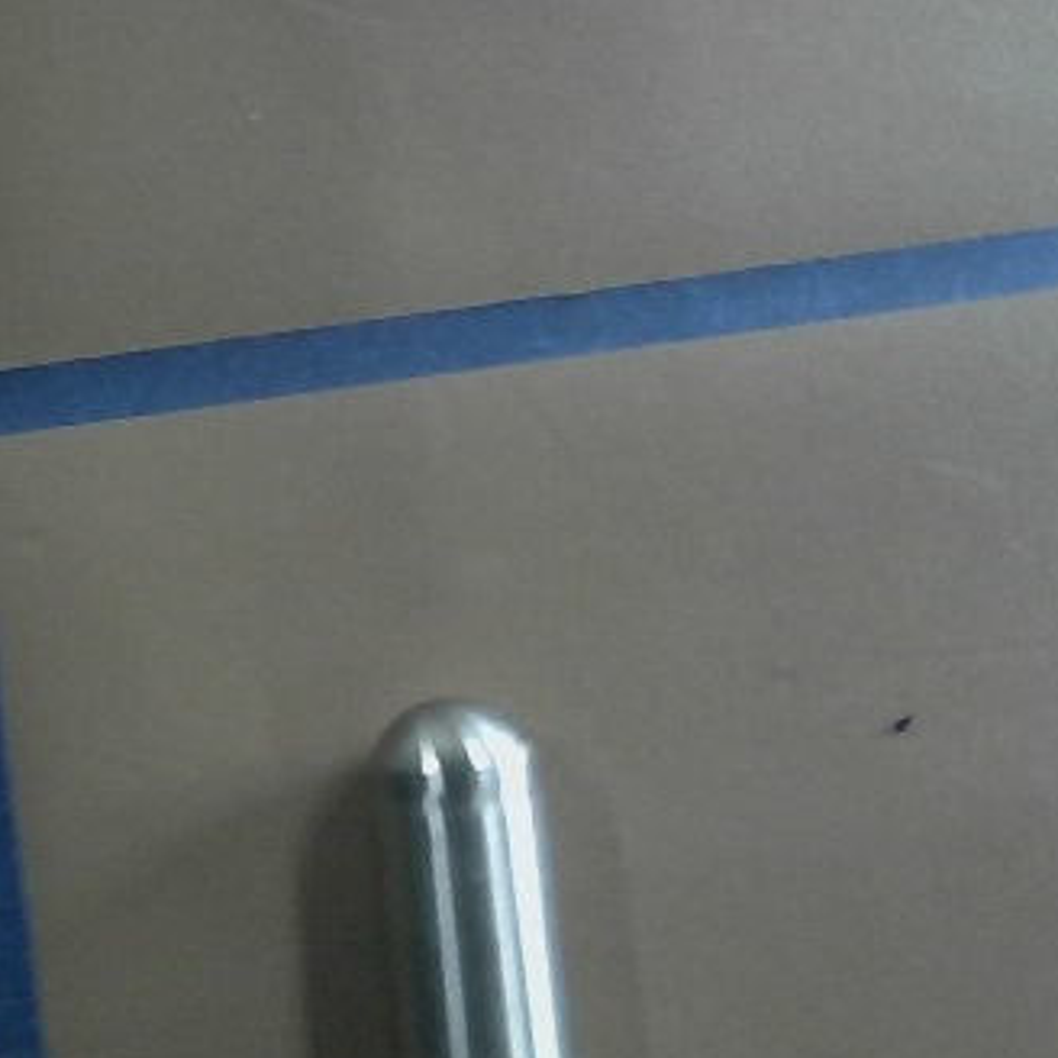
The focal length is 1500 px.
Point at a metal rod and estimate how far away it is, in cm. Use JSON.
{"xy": [469, 869], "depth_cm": 21.2}
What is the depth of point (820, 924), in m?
0.219
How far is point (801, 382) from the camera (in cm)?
23.1
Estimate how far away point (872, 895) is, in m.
0.220
